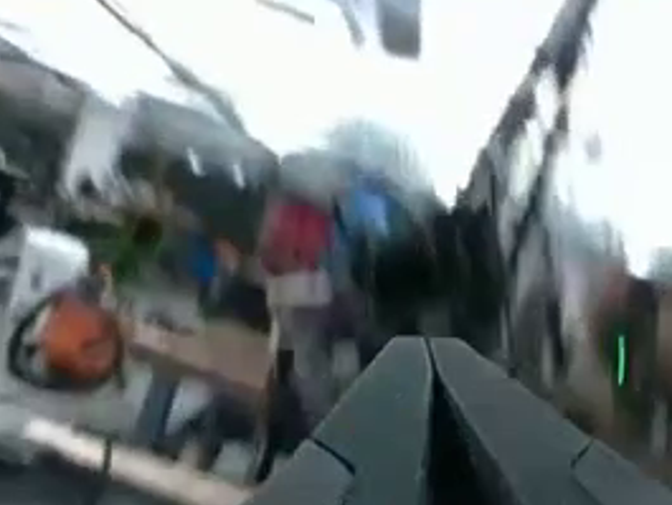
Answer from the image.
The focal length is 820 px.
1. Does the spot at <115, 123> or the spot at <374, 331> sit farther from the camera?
The spot at <115, 123>.
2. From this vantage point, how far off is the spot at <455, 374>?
0.09 meters.
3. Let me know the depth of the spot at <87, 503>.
0.77 meters.
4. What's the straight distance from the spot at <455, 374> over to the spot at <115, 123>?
5.30 meters.
